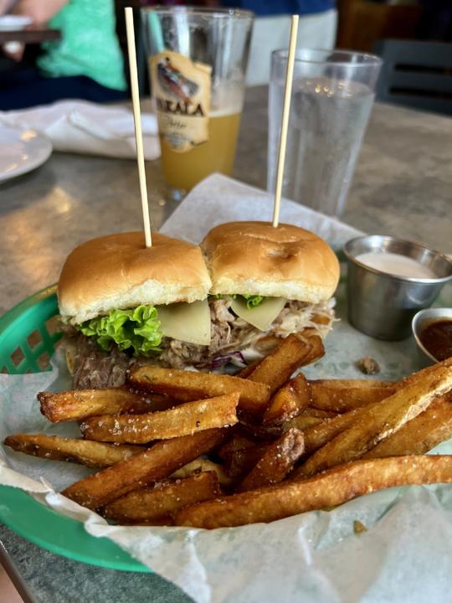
> Tell which is farther away: the toasted hamburger bun at (130, 275) or the clear drinking glass at (197, 88).
The clear drinking glass.
> what length is the toasted hamburger bun at (130, 275)
7.3 centimetres.
> how wide the golden crispy fry at (143, 469) is?
1.2 centimetres.
> What's the camera's distance to the golden crispy fry at (143, 469)?
32.5 centimetres.
> Check the length of the clear drinking glass at (197, 88).
12.7 centimetres.
> What does the pulled pork slider at (131, 306) measure across?
7.3 centimetres.
> what depth is the wooden skewer at (138, 127) at
36.8 centimetres.
> How much distance separates the camera from the glass of ice water at (321, 123)?
52.1 centimetres.
